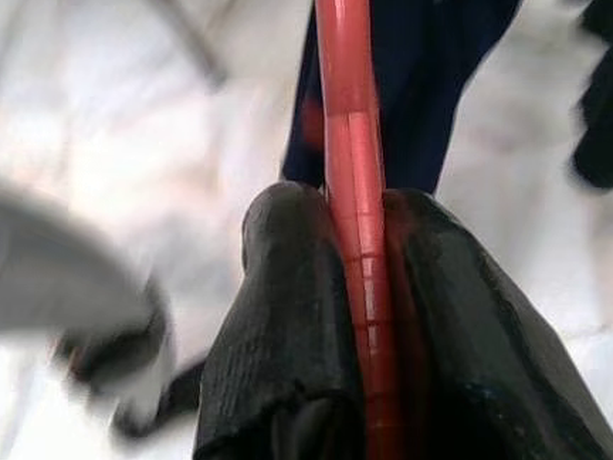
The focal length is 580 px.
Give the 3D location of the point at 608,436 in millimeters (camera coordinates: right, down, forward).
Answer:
(38, 26, 71)

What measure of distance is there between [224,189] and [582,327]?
593 mm

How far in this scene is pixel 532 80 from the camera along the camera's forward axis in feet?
3.204

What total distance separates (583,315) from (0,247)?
0.745 metres

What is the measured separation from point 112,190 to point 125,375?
618 millimetres

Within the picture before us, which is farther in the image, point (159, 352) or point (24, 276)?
point (159, 352)

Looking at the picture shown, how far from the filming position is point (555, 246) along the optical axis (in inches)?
33.36

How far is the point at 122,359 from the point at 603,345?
63.1 cm

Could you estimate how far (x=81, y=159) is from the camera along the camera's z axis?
3.516 feet

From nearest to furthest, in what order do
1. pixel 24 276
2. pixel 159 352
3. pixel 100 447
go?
1. pixel 24 276
2. pixel 159 352
3. pixel 100 447

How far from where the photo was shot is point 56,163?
3.523 feet

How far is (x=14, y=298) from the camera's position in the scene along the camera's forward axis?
0.317 metres

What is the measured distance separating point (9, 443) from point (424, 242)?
36.00 inches

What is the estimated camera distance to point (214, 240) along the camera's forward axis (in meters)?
0.932

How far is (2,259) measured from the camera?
30.2cm

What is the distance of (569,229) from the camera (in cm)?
85.7

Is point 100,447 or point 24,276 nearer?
point 24,276

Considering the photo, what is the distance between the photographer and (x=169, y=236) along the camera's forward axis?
949 millimetres

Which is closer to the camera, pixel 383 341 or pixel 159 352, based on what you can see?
pixel 383 341

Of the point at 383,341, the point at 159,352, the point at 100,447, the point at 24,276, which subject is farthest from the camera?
the point at 100,447

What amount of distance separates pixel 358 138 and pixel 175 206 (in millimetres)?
920

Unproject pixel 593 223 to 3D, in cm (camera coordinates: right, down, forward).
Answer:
(43.2, -0.9, 86.0)

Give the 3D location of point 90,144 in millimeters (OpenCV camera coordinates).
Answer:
(-413, -164, 1090)
